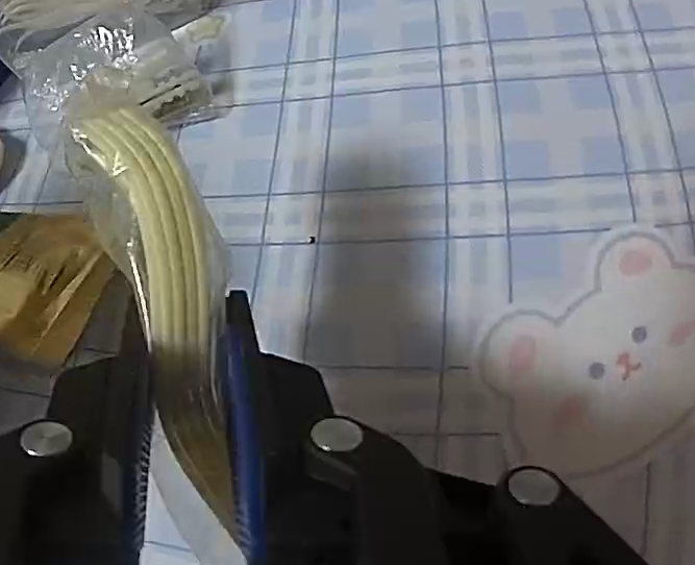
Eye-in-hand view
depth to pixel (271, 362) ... 0.103 m
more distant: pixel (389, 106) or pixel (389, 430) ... pixel (389, 106)
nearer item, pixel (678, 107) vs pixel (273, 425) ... pixel (273, 425)
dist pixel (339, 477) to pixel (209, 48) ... 0.180 m
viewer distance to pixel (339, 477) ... 0.082 m
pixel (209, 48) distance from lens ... 0.216 m
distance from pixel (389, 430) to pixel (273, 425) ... 0.068 m
